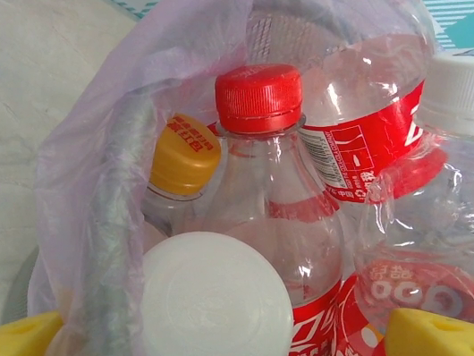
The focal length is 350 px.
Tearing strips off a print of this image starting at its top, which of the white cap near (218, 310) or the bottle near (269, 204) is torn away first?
The bottle.
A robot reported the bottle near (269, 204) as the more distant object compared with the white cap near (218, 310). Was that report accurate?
Yes.
